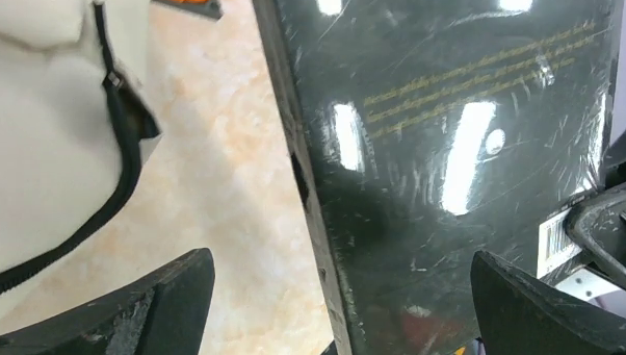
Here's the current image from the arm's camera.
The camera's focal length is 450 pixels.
what is distance of the spot at (4, 307) to the camera

25.4cm

Give the depth of the spot at (286, 288) relative to the camera.

41.3cm

Which object has the greater depth, the spot at (408, 125) or the spot at (174, 335)?

the spot at (408, 125)

Tell me the distance from the camera to the spot at (475, 351).

57.8cm

Check whether the distance from the camera to the spot at (490, 23) is below 9cm.

no

distance from camera to the spot at (207, 151)?

41.2cm

How far apart are the spot at (408, 125) and the spot at (4, 307) in real space, point to point?

24.6cm

